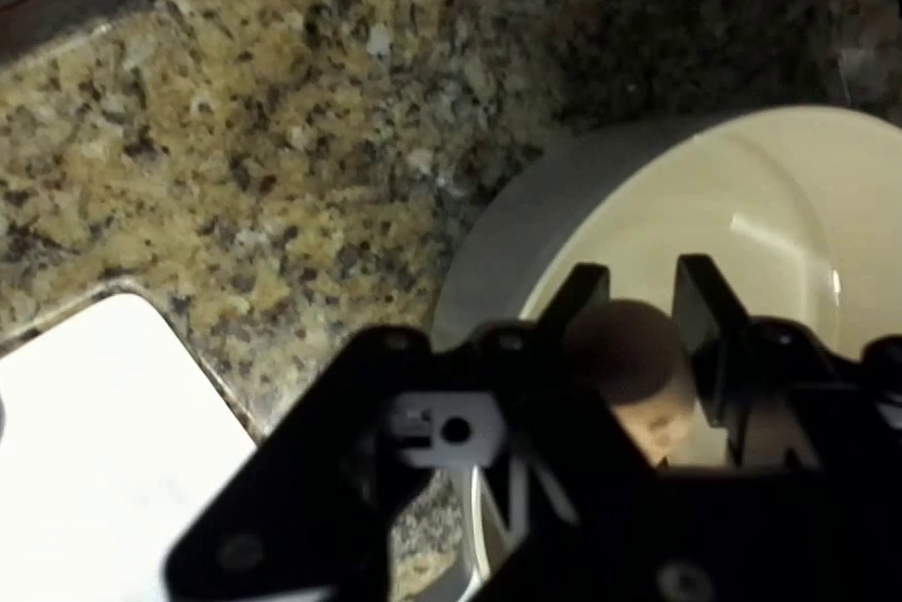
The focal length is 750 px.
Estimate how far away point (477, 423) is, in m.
0.115
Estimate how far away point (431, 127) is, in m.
0.323
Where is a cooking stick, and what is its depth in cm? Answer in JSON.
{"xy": [631, 354], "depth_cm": 13.2}
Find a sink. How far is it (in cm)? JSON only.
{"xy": [114, 418], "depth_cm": 30.5}
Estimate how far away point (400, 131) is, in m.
0.318
